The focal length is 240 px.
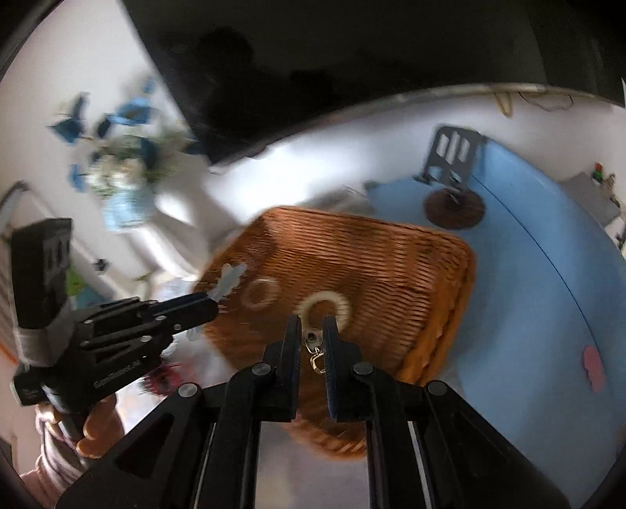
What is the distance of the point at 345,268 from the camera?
11.02 inches

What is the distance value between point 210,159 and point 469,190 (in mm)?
361

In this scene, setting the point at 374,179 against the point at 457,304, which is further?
the point at 374,179

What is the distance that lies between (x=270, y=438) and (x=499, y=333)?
239 millimetres

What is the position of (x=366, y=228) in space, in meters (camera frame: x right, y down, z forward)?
(0.056, -0.032, 0.241)

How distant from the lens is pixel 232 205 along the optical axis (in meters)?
0.42

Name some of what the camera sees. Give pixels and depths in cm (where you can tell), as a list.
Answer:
- small gold-coloured clasp (315, 351)
- basket (391, 274): 23.8 cm

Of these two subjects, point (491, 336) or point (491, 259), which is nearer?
point (491, 336)

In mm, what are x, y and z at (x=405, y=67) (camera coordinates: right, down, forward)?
(99, -203, 180)

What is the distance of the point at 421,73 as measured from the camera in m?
0.18

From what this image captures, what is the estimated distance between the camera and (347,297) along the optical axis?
0.24 metres

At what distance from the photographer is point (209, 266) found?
30.4cm

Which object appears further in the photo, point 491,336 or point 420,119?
point 420,119

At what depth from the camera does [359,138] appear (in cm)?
33.7

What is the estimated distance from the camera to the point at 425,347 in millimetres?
143

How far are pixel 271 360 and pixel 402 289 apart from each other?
0.18 m

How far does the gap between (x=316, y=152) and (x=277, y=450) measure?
39.5 cm

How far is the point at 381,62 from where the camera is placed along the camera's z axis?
17.9 centimetres
